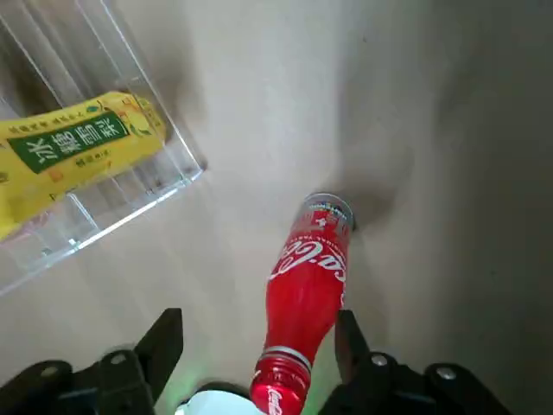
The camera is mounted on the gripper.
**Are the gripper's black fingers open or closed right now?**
The gripper is open, with its fingers apart.

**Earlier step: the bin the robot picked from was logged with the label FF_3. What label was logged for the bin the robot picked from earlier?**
FF_3

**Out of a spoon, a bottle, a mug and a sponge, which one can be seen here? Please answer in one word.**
Bottle

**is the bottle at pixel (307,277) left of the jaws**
No.

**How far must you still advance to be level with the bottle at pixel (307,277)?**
5.3 centimetres.

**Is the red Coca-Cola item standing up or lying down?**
Lying on its side

